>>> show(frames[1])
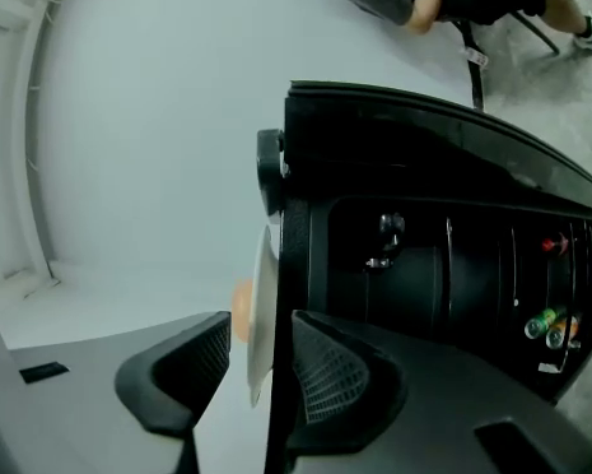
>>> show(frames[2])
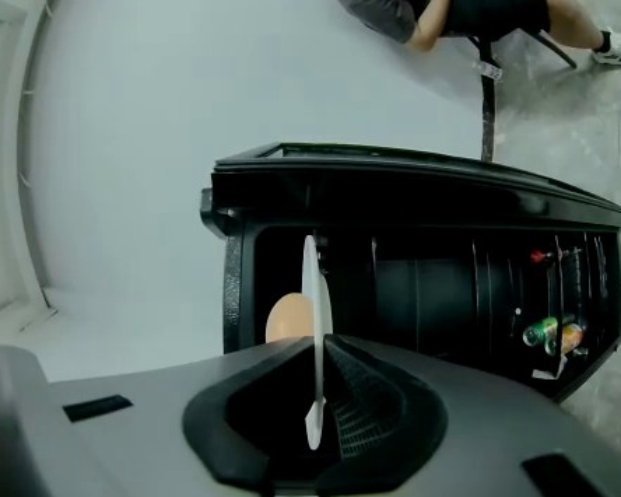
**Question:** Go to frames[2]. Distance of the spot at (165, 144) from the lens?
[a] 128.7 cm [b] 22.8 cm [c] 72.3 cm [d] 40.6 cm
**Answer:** c

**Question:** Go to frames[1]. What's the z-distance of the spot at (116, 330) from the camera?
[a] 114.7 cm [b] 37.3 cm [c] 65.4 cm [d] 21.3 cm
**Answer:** c

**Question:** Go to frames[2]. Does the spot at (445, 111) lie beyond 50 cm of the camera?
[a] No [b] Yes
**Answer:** b

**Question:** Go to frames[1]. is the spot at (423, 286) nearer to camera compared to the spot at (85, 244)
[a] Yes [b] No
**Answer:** a

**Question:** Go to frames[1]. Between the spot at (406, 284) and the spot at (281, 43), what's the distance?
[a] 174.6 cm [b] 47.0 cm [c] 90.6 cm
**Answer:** c

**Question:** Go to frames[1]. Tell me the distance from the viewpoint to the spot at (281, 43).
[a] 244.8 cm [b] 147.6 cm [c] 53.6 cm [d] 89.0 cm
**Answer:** c

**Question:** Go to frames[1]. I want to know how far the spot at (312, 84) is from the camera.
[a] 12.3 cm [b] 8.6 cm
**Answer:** b

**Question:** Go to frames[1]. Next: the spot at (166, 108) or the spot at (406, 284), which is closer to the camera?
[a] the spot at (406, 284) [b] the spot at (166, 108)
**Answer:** a

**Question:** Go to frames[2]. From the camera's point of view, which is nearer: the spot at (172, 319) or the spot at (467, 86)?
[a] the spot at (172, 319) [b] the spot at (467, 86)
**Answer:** b

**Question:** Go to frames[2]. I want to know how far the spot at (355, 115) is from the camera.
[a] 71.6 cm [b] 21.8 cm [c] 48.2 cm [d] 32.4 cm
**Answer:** a

